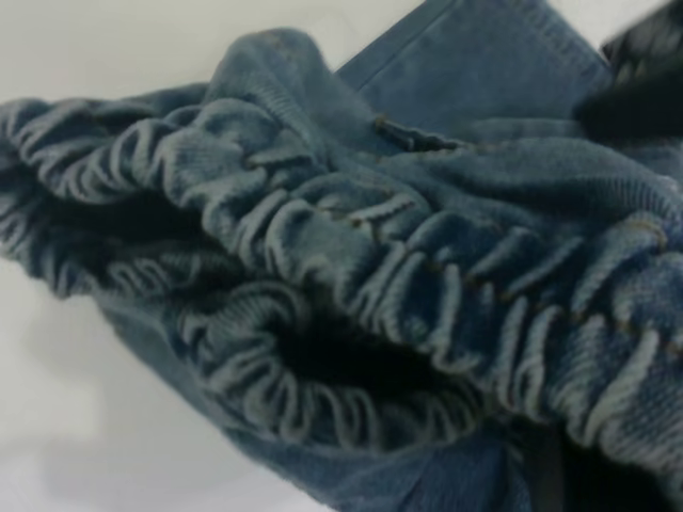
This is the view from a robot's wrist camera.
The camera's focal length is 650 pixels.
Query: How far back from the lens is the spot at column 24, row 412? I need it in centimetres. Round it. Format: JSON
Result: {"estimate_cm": 36}
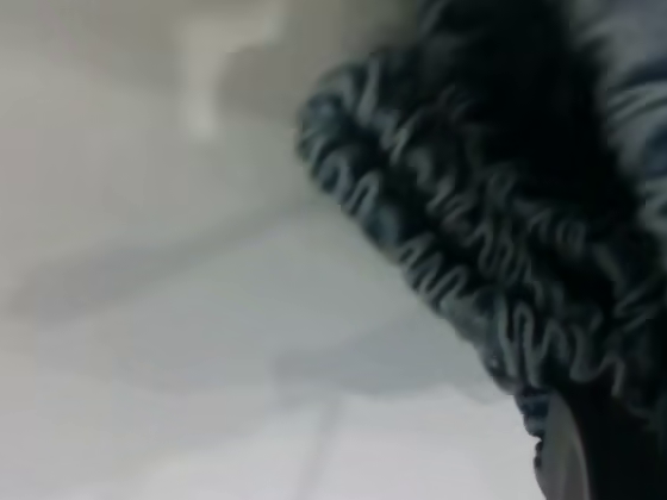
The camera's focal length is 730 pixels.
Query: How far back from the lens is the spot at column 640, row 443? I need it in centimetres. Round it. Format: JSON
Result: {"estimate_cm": 10}
